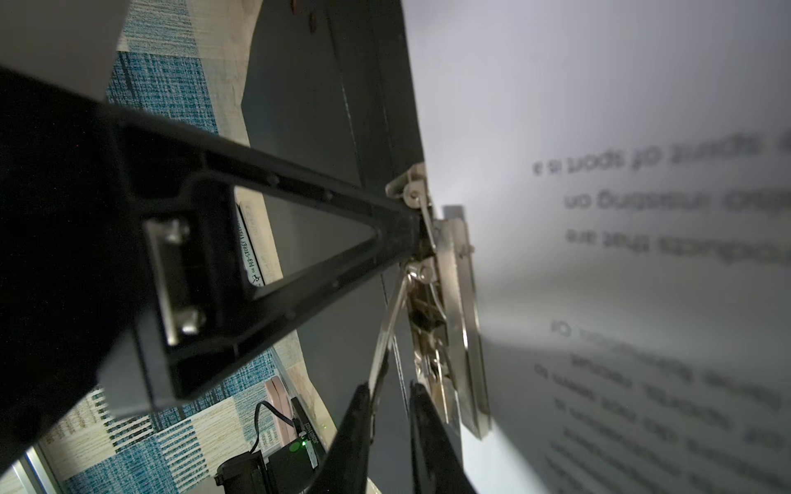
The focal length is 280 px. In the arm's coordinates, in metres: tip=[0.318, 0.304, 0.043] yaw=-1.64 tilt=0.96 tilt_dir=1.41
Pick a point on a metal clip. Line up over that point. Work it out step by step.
Metal clip: pixel (457, 320)
Going straight down, the gripper lands at: (440, 368)
Offset right in the image ≈ 0.008 m
Offset up in the image ≈ 0.027 m
Image right, in the arm's axes = (cos(yaw), sin(yaw)) = (cos(-1.64), sin(-1.64)) = (-0.069, -0.998)
Image up, in the arm's axes = (-sin(yaw), cos(yaw)) = (0.998, -0.069)
Move = offset right · image right + offset up · image up = 0.008 · (-0.069, -0.998) + 0.027 · (0.998, -0.069) = (0.026, -0.010) m
Goal = tip + move = (0.318, 0.304) + (0.026, -0.010) = (0.344, 0.294) m
Length of the move = √(0.026² + (-0.010)²) = 0.028 m
Already lined up (within 0.02 m)? 0.028 ≥ 0.02, so no
